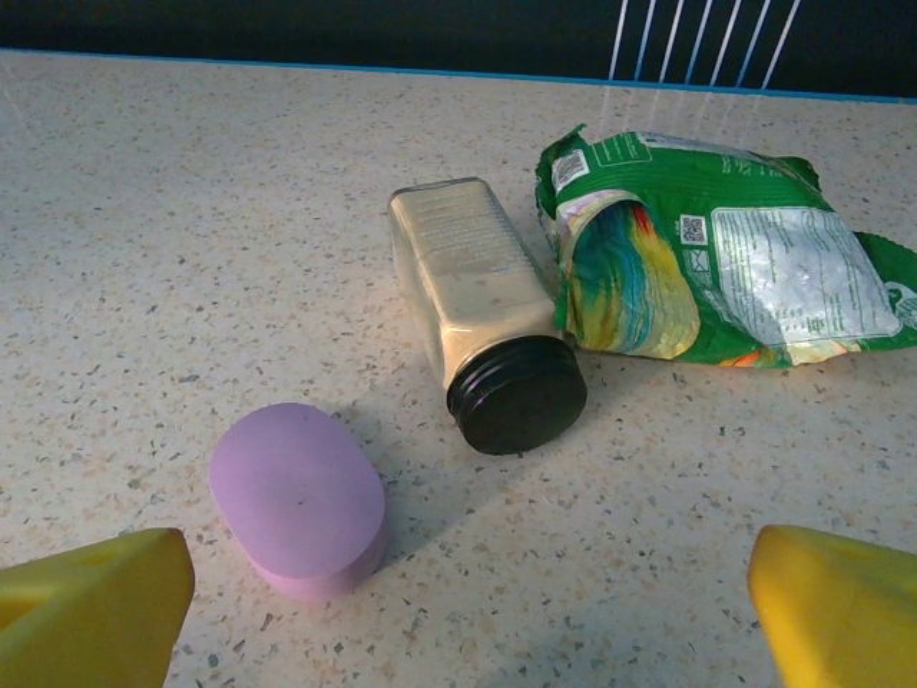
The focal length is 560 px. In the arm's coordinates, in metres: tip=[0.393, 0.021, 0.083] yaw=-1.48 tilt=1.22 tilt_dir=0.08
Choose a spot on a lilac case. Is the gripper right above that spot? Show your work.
Lilac case: pixel (298, 495)
Going straight down, the gripper lands at: (462, 675)
Error right in the image: about -0.046 m
Error up in the image: about 0.038 m
Image right, in the arm's axes = (cos(yaw), sin(yaw)) = (cos(-1.48), sin(-1.48)) = (0.091, -0.996)
Image up, in the arm's axes = (-sin(yaw), cos(yaw)) = (0.996, 0.091)
Move = error right * image right + error up * image up = -0.046 * (0.091, -0.996) + 0.038 * (0.996, 0.091) = (0.034, 0.049) m
Goal = tip + move = (0.393, 0.021) + (0.034, 0.049) = (0.427, 0.070) m
Distance to move = sqrt(0.034^2 + 0.049^2) = 0.060 m
Lined up (within 0.02 m)? 0.060 >= 0.02, so no
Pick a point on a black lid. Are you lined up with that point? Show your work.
Black lid: pixel (519, 397)
Going straight down, the gripper lands at: (462, 675)
Error right in the image: about 0.016 m
Error up in the image: about 0.066 m
Image right, in the arm's axes = (cos(yaw), sin(yaw)) = (cos(-1.48), sin(-1.48)) = (0.091, -0.996)
Image up, in the arm's axes = (-sin(yaw), cos(yaw)) = (0.996, 0.091)
Move = error right * image right + error up * image up = 0.016 * (0.091, -0.996) + 0.066 * (0.996, 0.091) = (0.067, -0.010) m
Goal = tip + move = (0.393, 0.021) + (0.067, -0.010) = (0.460, 0.011) m
Distance to move = sqrt(0.067^2 + (-0.010)^2) = 0.068 m
Lined up (within 0.02 m)? 0.068 >= 0.02, so no
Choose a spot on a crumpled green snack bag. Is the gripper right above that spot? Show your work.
Crumpled green snack bag: pixel (717, 251)
Going straight down, the gripper lands at: (462, 675)
Error right in the image: about 0.100 m
Error up in the image: about 0.140 m
Image right, in the arm's axes = (cos(yaw), sin(yaw)) = (cos(-1.48), sin(-1.48)) = (0.091, -0.996)
Image up, in the arm's axes = (-sin(yaw), cos(yaw)) = (0.996, 0.091)
Move = error right * image right + error up * image up = 0.100 * (0.091, -0.996) + 0.140 * (0.996, 0.091) = (0.149, -0.087) m
Goal = tip + move = (0.393, 0.021) + (0.149, -0.087) = (0.542, -0.066) m
Distance to move = sqrt(0.149^2 + (-0.087)^2) = 0.173 m
Lined up (within 0.02 m)? 0.173 >= 0.02, so no
